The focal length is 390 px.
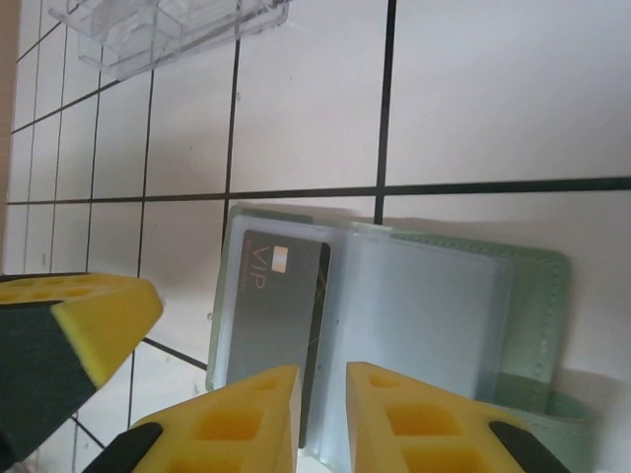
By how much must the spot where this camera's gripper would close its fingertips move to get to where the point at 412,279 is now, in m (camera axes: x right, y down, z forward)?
(0.032, -0.021, 0.044)

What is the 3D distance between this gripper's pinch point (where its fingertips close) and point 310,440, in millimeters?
87

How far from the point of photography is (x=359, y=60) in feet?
0.540

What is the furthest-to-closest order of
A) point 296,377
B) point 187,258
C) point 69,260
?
point 69,260
point 187,258
point 296,377

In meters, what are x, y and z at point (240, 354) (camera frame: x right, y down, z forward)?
(-0.037, 0.056, 0.193)

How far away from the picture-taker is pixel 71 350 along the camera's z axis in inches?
5.31

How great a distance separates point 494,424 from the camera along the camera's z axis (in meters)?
0.062

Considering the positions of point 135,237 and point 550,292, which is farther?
point 135,237

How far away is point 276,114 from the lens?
0.196m

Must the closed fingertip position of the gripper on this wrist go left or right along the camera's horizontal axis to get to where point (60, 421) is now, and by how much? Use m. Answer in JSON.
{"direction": "left", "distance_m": 0.093}

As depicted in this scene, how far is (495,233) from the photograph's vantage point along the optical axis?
0.127 m

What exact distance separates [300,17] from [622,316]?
0.179m

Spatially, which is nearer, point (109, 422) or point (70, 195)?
point (109, 422)

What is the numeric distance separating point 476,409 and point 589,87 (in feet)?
0.331

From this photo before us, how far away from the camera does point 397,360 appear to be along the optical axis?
0.138 m

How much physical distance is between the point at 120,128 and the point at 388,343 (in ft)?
0.934

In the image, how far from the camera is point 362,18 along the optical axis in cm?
16.5

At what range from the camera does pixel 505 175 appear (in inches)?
4.95

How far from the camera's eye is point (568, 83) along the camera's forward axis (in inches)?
4.54

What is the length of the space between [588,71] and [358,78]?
0.272 ft

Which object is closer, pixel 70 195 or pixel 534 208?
pixel 534 208

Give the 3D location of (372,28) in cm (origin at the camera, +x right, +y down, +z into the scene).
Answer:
(2.4, -8.9, 16.1)

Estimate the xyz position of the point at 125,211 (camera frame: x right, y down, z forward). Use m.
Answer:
(-0.148, -0.023, 0.302)

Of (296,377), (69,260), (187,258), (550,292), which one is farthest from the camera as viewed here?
(69,260)

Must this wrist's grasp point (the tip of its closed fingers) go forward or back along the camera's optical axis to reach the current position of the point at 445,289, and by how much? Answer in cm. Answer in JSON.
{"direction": "forward", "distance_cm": 3.7}

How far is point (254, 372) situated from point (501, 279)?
0.389 ft

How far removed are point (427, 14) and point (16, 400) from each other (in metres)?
0.201
